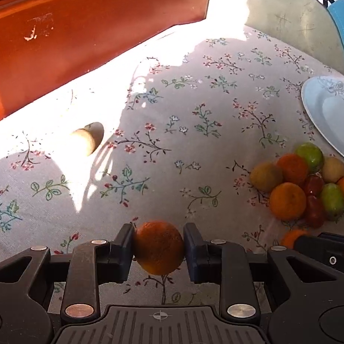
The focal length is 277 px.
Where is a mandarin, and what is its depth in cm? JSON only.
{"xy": [159, 252], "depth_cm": 12.9}
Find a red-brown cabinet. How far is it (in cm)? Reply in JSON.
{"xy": [72, 19], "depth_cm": 27.7}
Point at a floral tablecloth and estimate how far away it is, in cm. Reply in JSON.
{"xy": [20, 204], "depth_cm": 20.4}
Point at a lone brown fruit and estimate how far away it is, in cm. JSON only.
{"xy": [87, 138], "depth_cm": 23.5}
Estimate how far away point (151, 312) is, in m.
0.06
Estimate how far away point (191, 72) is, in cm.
35.7
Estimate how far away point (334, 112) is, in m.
0.33
